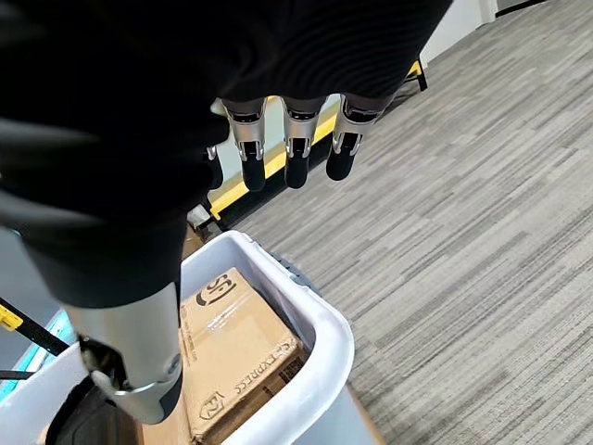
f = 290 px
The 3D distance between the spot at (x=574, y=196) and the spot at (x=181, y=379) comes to 975mm.
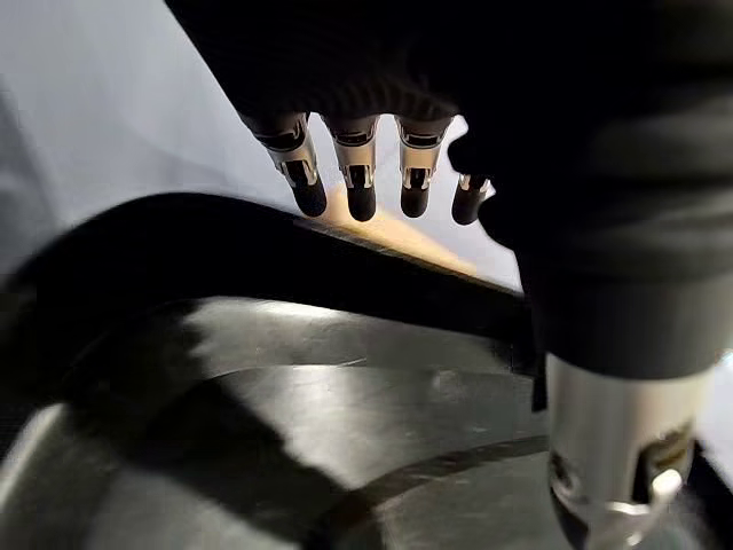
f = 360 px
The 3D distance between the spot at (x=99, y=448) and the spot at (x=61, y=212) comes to 100mm.
